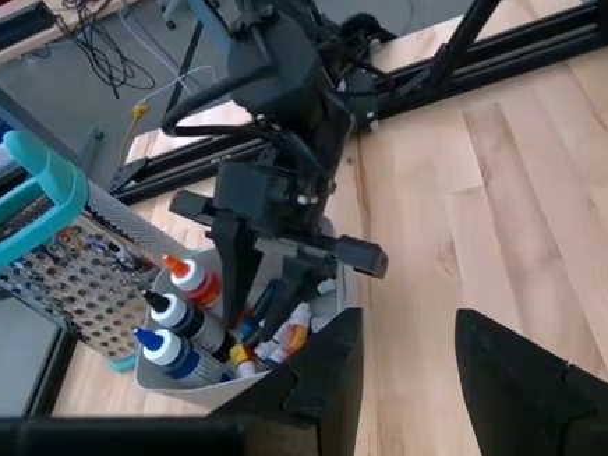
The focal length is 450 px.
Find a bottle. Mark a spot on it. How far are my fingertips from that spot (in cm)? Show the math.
Where the fingertips would meet: pixel (412, 332), depth ≈ 11.0 cm
Bottle: pixel (188, 366), depth ≈ 39.4 cm
Forward = object depth − fingertip depth = 39.4 − 11.0 = 28.4 cm
Right of the fingertips ≈ -16.9 cm
Down from the fingertips ≈ 7.9 cm
Straight-line distance = √(forward² + right² + down²) = √(28.4² + (-16.9)² + 7.9²) = 34.0 cm
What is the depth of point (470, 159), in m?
0.516
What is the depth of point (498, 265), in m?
0.425
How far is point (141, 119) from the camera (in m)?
2.881
